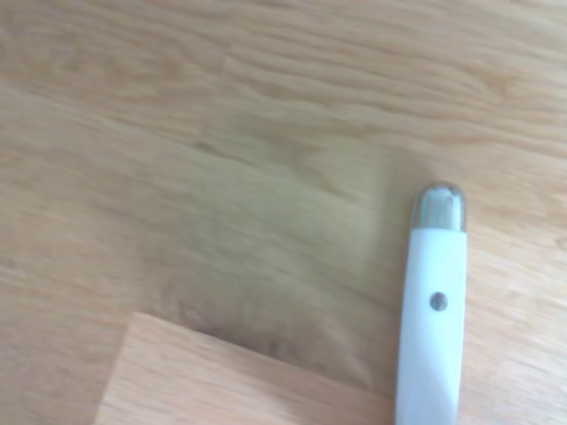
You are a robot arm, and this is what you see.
Q1. What's the distance from my viewpoint to the point at 160,313? Tell me briefly.
A1. About 152 millimetres from the camera.

Q2. What's the distance from my viewpoint to the silvery cap near 439,209? Tell me briefly.
A2. About 140 millimetres from the camera.

Q3. What's the distance from my viewpoint to the point at 417,57? Tell me briefly.
A3. About 158 millimetres from the camera.

Q4. What's the distance from my viewpoint to the point at 344,161? Tell me briefly.
A4. About 155 millimetres from the camera.

Q5. What's the distance from my viewpoint to the point at 34,400? Tell me briefly.
A5. About 150 millimetres from the camera.

Q6. What's the distance from my viewpoint to the point at 384,147? Tell me briefly.
A6. About 155 millimetres from the camera.

Q7. what is distance of the point at 533,57 to the camera
Answer in a sentence.
A7. Its depth is about 157 millimetres.

